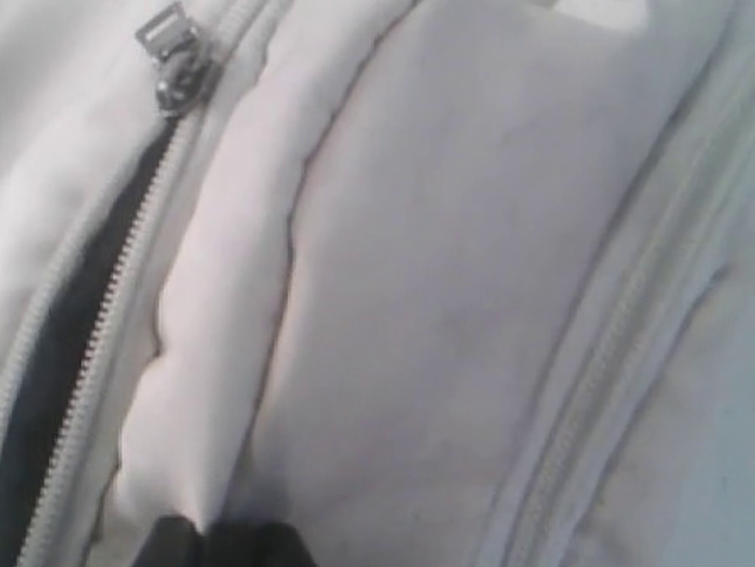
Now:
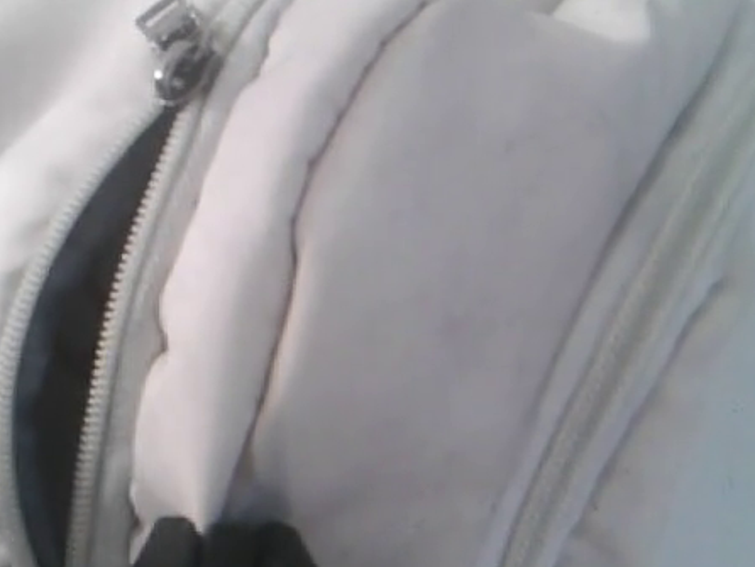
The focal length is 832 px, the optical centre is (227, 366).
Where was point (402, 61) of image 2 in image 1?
[397, 56]
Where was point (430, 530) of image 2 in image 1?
[431, 529]
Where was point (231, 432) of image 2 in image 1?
[228, 431]
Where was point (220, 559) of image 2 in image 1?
on the gripper
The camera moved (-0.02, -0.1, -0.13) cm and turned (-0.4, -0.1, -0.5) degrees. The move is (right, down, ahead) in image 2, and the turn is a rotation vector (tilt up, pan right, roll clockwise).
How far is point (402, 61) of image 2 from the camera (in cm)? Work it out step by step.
Same point in image 1: (397, 56)
Lens distortion: small
Without the rotation = (397, 56) rotated by (0.4, 0.1, 0.5) degrees = (402, 51)
Shift in y = 51 - 61 = -10 px
Pixels from centre = 51 - 366 = -315 px
Depth = (focal length * move down - pixels from centre * move ahead) / shift = (832 * (-0.1) - (-315) * (-0.13)) / (-10) = (-83.2 - 40.95) / (-10) = -124.15 / (-10) = 12.4 cm
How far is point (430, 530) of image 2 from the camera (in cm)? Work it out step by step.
Same point in image 1: (431, 529)
Lens distortion: small
Without the rotation = (431, 529) rotated by (0.4, 0.1, 0.5) degrees = (431, 525)
Shift in y = 525 - 530 = -5 px, too small to triangulate
Depth by eye ~ 13.1 cm
